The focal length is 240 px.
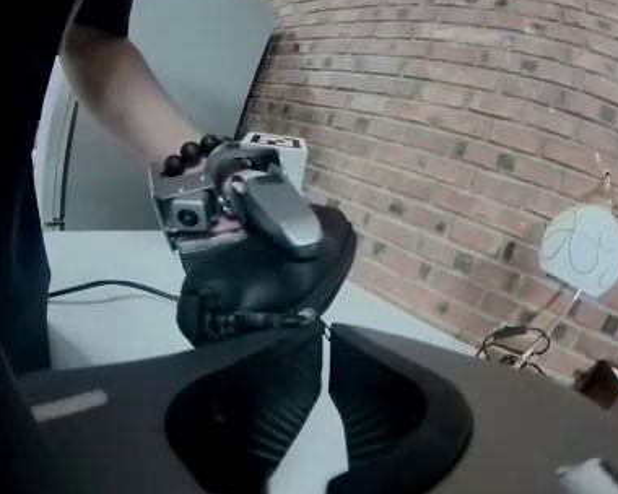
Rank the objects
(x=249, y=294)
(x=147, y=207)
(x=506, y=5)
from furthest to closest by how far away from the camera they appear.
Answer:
(x=147, y=207)
(x=506, y=5)
(x=249, y=294)

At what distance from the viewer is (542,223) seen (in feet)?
1.233

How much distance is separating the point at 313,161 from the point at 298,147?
0.494 metres

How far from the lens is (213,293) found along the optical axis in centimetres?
12.2

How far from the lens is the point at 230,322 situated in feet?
0.398

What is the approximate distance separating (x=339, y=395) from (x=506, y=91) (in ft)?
2.079

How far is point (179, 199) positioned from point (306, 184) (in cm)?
56.1

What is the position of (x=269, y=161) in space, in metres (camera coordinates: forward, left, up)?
(0.208, 0.036, 0.075)

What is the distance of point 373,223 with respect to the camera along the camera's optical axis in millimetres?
603

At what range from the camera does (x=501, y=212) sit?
1.391ft

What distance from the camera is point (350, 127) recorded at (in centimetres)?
60.7

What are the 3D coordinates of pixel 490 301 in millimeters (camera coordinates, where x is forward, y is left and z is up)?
(457, -387, -132)

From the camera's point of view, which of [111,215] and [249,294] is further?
[111,215]

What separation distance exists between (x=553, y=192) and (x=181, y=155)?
63.3cm

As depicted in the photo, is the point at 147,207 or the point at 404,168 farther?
the point at 147,207

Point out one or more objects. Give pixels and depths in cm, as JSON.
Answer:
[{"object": "case", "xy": [269, 272], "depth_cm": 13.2}]

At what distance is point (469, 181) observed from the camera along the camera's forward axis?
0.455 metres

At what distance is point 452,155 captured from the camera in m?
0.467
